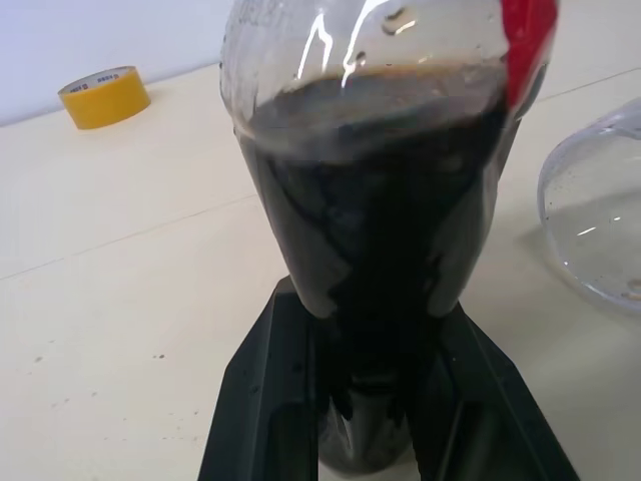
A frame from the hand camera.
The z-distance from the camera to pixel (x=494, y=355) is 0.07 m.
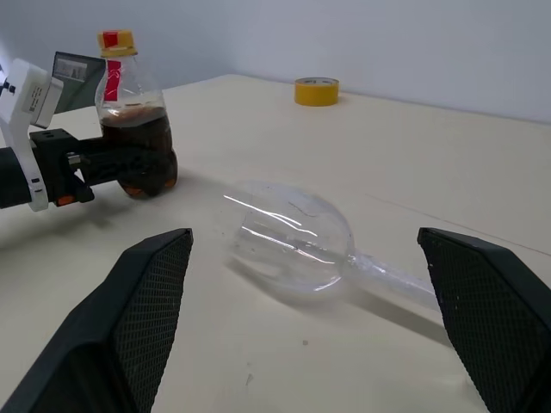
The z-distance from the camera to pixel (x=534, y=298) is 0.06 m.
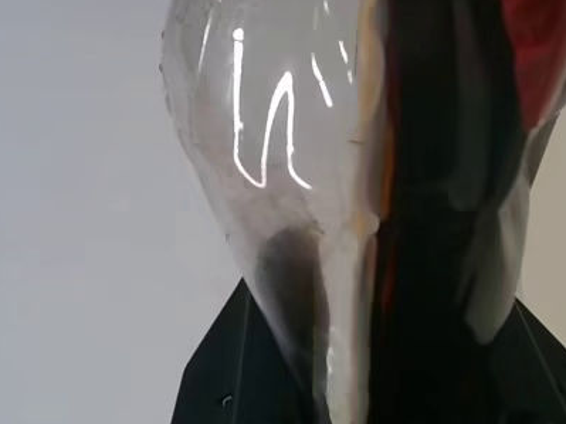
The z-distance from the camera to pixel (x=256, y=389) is 0.06 m.
